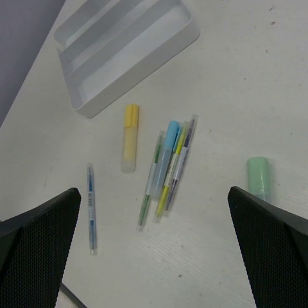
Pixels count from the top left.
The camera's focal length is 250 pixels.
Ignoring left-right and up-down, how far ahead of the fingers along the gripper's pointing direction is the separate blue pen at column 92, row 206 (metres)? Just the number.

0.121

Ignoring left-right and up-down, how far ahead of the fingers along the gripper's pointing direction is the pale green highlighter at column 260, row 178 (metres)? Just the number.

0.089

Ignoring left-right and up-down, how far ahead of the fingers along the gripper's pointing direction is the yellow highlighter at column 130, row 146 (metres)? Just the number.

0.193

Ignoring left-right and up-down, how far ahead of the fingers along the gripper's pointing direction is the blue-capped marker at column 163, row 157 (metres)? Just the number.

0.154

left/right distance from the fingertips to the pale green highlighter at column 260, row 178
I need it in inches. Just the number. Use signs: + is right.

4.8

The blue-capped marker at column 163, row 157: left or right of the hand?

right

